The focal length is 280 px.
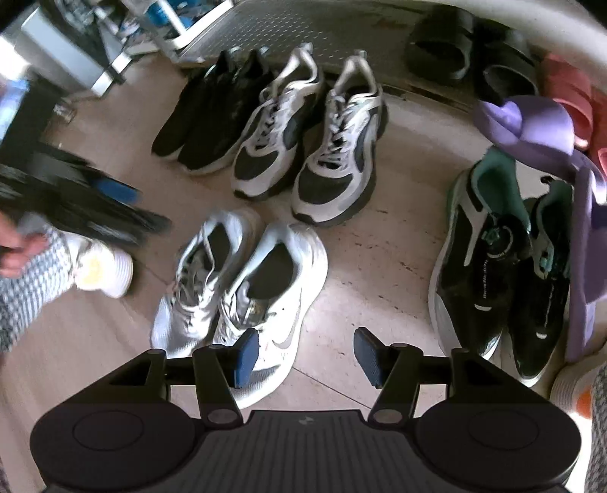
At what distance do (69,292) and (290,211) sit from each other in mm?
565

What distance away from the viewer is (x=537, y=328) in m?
0.230

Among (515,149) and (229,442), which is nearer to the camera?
(229,442)

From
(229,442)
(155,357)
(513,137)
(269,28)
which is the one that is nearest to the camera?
(229,442)

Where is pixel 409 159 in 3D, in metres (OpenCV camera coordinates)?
(0.162, -0.155, 0.382)

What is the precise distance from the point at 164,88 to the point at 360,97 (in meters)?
0.563

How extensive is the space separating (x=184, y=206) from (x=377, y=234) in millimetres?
325

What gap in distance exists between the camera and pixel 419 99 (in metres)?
0.385

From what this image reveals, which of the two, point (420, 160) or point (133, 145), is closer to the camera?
point (420, 160)

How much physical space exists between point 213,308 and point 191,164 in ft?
0.827

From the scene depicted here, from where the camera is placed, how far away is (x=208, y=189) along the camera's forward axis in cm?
45.1

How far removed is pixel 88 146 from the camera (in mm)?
620

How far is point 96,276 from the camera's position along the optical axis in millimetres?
383

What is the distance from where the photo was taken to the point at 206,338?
14.30 inches

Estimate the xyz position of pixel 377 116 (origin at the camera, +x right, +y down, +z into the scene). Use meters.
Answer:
(0.107, -0.206, 0.350)

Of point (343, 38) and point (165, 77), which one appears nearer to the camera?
point (343, 38)

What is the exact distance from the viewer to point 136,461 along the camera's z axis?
0.118 feet

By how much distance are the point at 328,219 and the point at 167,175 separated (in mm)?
346

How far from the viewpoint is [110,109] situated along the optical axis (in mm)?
639

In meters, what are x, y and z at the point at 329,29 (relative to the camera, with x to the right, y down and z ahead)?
(0.056, -0.475, 0.425)

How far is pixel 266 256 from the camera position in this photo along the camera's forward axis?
322 mm

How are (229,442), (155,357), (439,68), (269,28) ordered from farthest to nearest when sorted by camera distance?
(269,28) → (439,68) → (155,357) → (229,442)

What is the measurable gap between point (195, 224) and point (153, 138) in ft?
0.916
